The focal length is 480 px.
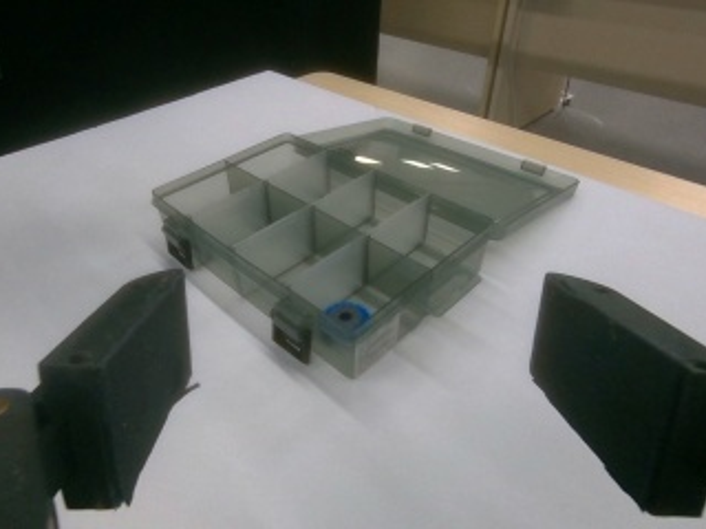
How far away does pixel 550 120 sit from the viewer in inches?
80.50

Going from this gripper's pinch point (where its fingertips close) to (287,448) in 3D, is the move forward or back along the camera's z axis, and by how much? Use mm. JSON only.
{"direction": "forward", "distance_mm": 112}

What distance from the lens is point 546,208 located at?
36.0 centimetres

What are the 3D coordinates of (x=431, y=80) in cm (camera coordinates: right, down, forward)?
(39.1, -93.4, 246.3)

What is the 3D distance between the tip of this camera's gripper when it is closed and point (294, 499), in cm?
13.7

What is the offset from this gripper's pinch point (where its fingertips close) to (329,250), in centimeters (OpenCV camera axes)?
(-1.6, -1.6, 21.0)

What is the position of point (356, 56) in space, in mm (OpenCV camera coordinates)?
(5, -477, 1098)

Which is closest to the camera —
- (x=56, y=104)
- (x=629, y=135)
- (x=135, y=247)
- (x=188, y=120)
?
(x=135, y=247)

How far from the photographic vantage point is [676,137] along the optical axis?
1.928 metres

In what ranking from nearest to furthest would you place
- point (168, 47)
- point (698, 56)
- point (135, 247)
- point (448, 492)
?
point (448, 492)
point (135, 247)
point (168, 47)
point (698, 56)

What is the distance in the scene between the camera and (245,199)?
33.2 centimetres

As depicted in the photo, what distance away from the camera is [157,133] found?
1.634ft

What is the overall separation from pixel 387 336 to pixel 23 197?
35.3 cm

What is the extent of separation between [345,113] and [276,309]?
34.0cm

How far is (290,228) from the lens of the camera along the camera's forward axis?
30.7 centimetres

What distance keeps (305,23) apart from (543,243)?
0.770 metres

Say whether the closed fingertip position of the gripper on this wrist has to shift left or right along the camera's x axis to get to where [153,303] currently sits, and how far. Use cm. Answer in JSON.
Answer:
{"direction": "left", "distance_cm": 2.9}

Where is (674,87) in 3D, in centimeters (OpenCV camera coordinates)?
(86.0, -47.9, 135.2)

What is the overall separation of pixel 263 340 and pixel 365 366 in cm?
6.2

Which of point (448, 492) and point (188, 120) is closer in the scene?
point (448, 492)

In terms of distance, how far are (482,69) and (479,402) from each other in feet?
8.692

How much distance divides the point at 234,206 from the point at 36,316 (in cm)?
14.5

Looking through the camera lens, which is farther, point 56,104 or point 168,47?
point 168,47

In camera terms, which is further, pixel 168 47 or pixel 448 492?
pixel 168 47

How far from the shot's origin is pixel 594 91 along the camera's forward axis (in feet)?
7.437

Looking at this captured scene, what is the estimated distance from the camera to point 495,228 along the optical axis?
0.300m

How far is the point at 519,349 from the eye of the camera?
0.277 m
